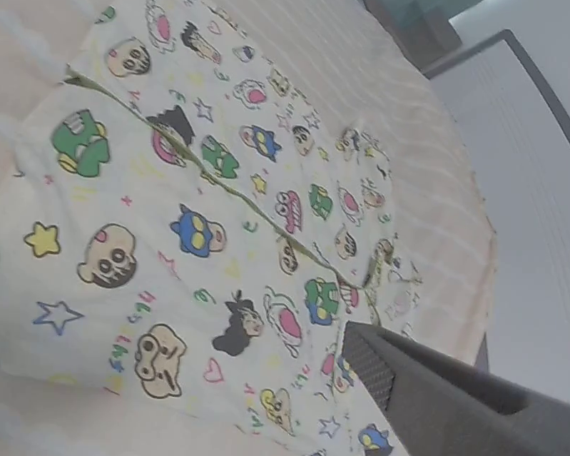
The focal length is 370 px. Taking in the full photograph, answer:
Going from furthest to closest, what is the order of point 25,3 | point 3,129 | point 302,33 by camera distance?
point 302,33, point 25,3, point 3,129

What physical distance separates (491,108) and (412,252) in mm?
950

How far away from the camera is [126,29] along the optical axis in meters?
0.285

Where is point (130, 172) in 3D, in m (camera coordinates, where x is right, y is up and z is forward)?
(-0.112, 0.039, 0.254)

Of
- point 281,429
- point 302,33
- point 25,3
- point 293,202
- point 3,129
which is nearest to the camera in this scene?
point 3,129

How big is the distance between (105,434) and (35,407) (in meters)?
0.049

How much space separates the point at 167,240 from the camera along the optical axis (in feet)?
0.893

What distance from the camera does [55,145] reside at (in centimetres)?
20.4

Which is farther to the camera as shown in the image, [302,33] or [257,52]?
[302,33]

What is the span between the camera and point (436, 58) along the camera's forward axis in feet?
5.032

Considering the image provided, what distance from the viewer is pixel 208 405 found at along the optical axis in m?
0.269

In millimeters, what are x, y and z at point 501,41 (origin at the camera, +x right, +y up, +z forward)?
(965, 715, 1413)

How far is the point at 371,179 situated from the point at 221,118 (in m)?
0.322

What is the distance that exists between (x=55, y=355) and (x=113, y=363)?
3.9 centimetres

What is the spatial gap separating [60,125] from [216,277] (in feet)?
0.563

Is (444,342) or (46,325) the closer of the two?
(46,325)

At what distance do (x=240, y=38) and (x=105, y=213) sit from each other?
332 millimetres

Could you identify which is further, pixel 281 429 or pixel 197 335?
pixel 281 429

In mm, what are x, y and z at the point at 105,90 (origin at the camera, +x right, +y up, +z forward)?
(-135, 105, 248)

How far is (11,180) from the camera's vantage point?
0.594ft

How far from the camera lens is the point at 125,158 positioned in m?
0.252

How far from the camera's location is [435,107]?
3.320 feet

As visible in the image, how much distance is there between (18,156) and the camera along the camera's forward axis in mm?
185
